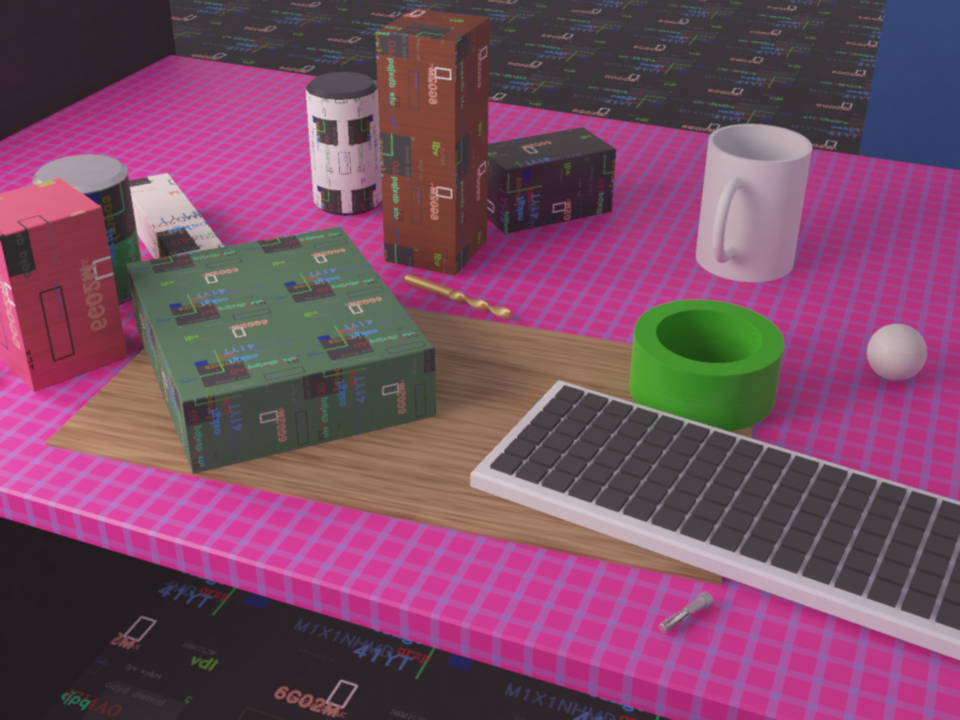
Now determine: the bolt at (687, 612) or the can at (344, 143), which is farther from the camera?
From the camera's viewpoint, the farther of the bolt at (687, 612) and the can at (344, 143) is the can.
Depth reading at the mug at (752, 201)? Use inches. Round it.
Looking through the camera, the mug at (752, 201) is about 40 in away.
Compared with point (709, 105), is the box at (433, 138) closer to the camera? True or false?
True
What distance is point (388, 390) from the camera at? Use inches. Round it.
From where the picture was taken, point (388, 390) is about 33 in away.
